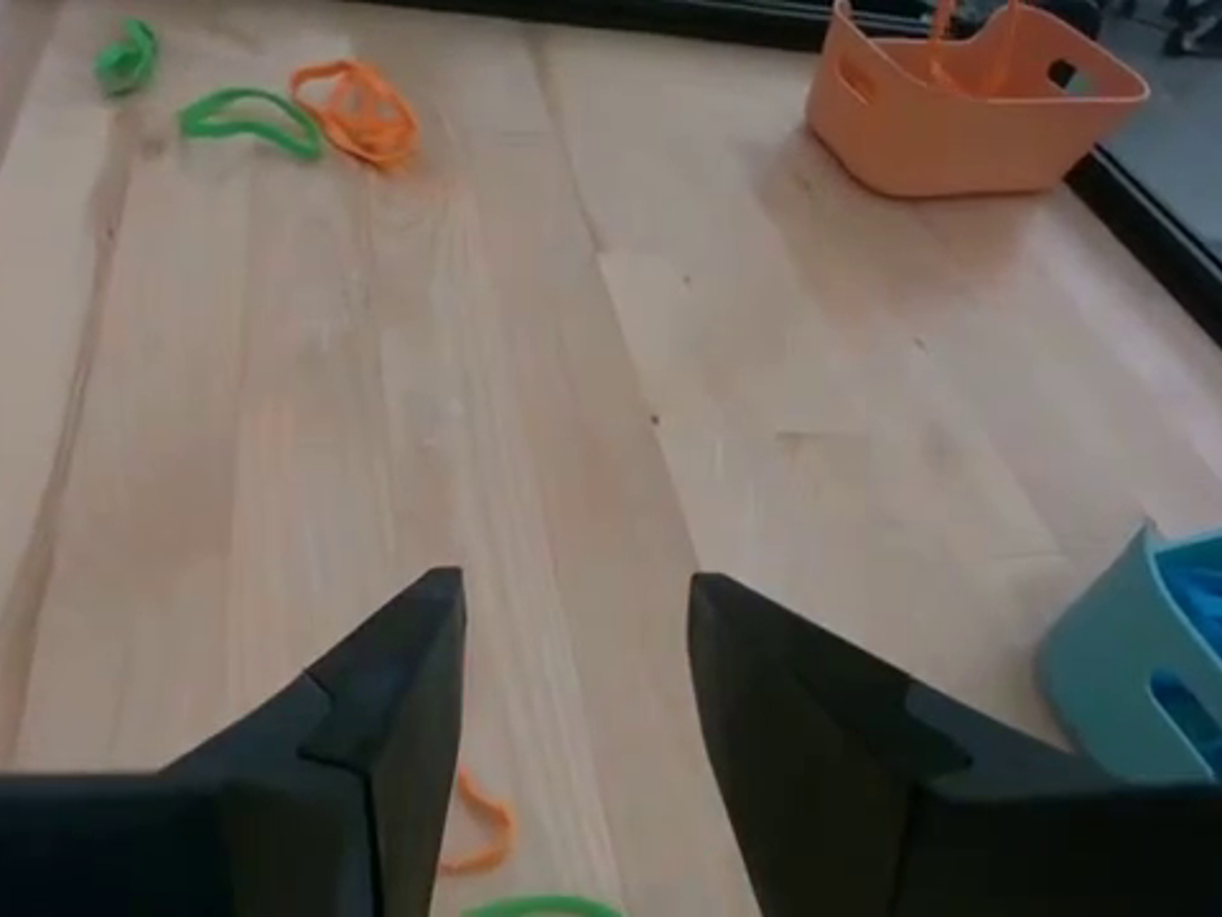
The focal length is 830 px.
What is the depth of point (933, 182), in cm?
41.0
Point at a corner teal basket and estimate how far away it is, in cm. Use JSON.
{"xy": [1123, 640], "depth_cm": 21.7}
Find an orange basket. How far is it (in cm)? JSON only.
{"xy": [943, 115], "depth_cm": 37.7}
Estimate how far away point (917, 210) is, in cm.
41.7
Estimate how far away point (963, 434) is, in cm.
31.7
